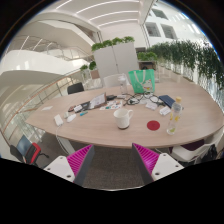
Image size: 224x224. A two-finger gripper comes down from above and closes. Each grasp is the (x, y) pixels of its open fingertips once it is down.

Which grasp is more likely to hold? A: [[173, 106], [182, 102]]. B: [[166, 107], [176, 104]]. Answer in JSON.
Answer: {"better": "A", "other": "finger_hits_object"}

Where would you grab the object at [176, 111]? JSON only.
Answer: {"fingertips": [[172, 102], [182, 105]]}

